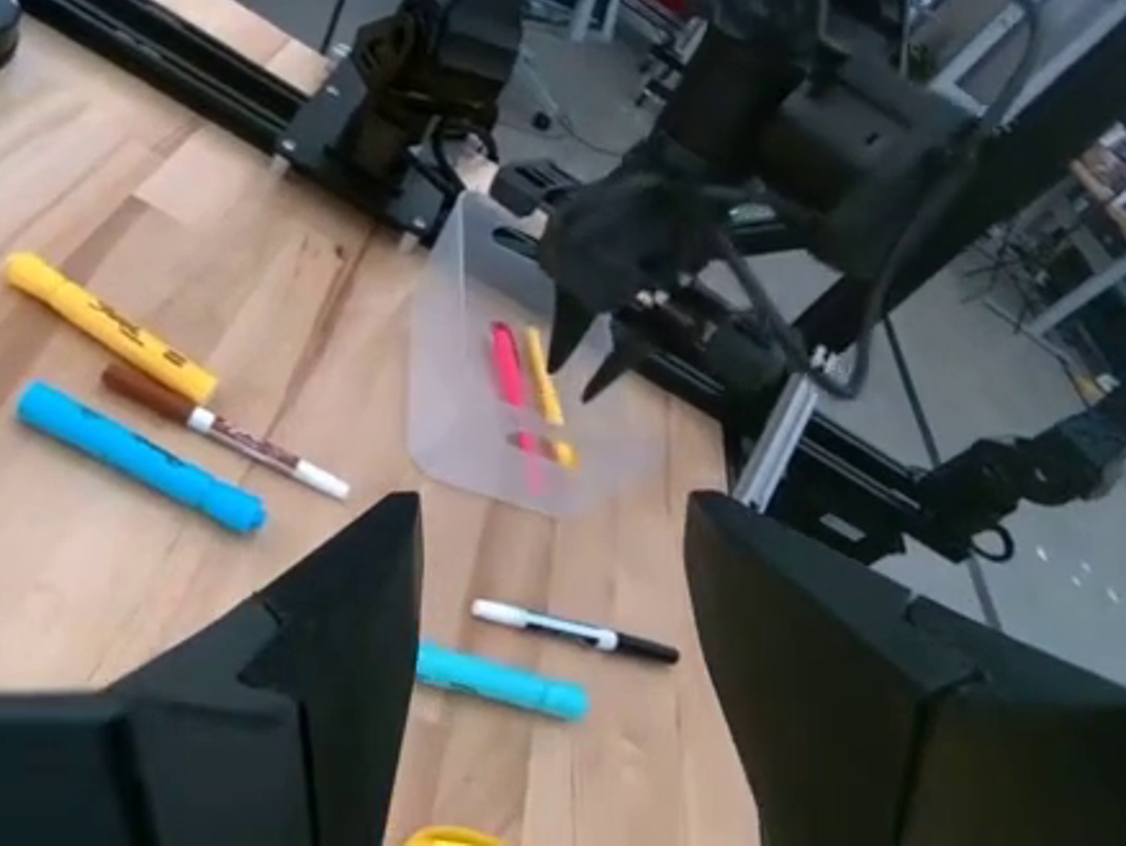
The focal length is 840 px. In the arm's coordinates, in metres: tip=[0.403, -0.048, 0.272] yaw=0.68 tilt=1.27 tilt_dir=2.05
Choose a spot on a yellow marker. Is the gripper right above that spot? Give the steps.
Yellow marker: pixel (34, 279)
Where the gripper would land: below the image
Offset right in the image ≈ -0.129 m
Offset up in the image ≈ 0.281 m
Image right, in the arm's axes = (cos(yaw), sin(yaw)) = (cos(0.68), sin(0.68)) = (0.778, 0.629)
Image up, in the arm's axes = (-sin(yaw), cos(yaw)) = (-0.629, 0.778)
Move = offset right × image right + offset up × image up = -0.129 × (0.778, 0.629) + 0.281 × (-0.629, 0.778) = (-0.277, 0.137) m
Target = tip + move = (0.403, -0.048) + (-0.277, 0.137) = (0.126, 0.089) m
Distance to move = √((-0.277)² + 0.137²) = 0.309 m
Lined up (within 0.02 m)? 0.309 ≥ 0.02, so no
